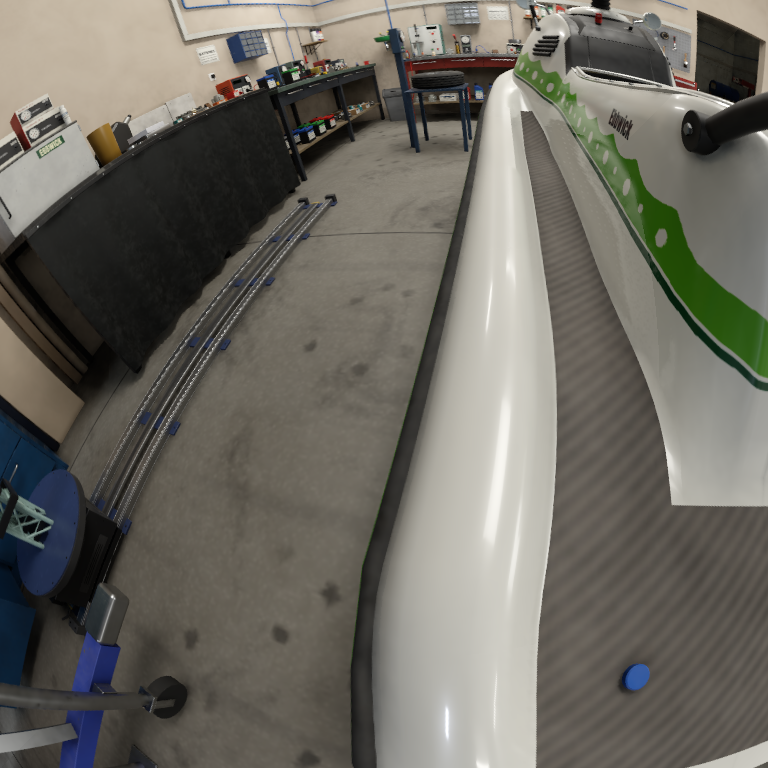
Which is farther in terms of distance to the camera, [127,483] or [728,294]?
[127,483]

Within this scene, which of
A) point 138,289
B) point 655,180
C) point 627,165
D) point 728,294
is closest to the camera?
point 728,294

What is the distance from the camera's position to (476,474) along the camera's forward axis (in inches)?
11.16

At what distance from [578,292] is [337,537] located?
0.83 m

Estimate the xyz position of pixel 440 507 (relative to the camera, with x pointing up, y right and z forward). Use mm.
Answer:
(-104, 47, 280)

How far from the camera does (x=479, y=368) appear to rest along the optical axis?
0.36 m

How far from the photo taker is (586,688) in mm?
202

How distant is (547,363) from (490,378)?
11.7cm

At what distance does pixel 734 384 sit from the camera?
0.27m

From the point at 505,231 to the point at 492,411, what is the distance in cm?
38.8

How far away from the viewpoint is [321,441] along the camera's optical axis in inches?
42.77

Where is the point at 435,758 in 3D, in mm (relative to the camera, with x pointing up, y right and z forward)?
(-316, 43, 171)

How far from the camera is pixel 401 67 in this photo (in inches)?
85.54

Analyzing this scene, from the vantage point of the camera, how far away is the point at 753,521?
229 millimetres

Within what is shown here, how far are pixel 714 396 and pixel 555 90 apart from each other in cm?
137.3

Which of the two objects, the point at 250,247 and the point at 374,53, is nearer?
the point at 250,247

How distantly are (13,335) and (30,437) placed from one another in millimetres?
508

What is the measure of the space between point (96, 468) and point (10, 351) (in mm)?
769

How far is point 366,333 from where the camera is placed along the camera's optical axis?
4.398 ft

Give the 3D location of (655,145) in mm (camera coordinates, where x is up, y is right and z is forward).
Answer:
(364, 414, 331)

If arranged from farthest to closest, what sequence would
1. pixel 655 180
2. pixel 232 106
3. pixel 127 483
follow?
pixel 232 106, pixel 127 483, pixel 655 180

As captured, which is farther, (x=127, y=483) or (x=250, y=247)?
(x=250, y=247)

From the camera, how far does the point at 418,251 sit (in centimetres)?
162.9
